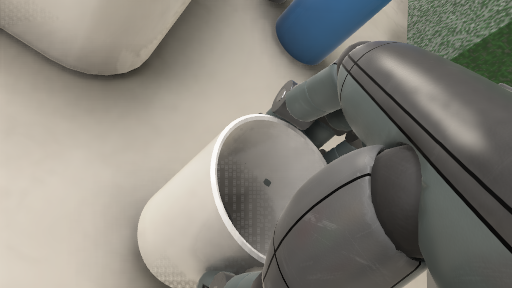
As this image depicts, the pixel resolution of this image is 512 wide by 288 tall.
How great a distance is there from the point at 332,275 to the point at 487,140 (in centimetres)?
4.5

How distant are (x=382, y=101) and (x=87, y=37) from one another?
0.675 ft

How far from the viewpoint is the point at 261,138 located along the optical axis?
0.204 m

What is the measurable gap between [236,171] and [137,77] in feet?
0.414

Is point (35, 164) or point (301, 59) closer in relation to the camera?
point (35, 164)

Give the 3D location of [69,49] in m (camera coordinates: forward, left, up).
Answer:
(0.253, 0.122, 0.062)

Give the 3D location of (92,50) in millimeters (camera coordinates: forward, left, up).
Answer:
(254, 107, 61)

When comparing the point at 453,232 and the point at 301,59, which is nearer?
the point at 453,232

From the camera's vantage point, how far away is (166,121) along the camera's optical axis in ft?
0.982

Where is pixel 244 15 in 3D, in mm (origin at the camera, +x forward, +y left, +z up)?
(413, 12, 137)

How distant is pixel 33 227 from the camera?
0.717 ft

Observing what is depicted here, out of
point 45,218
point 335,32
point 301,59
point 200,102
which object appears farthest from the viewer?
point 301,59

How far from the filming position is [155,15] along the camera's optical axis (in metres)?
0.244

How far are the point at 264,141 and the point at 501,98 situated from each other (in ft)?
0.439

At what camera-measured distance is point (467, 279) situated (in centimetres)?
6.5

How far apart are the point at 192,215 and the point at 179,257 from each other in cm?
3.3

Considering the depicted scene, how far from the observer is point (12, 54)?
25.5cm

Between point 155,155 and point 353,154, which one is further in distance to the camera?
point 155,155

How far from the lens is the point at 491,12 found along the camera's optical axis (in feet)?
1.248

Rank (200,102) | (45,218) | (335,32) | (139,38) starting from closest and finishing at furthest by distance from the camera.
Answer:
(45,218) → (139,38) → (200,102) → (335,32)

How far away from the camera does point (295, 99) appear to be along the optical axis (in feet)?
0.581

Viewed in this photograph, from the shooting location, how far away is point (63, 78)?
267mm

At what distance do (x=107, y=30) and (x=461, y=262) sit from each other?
23.3cm
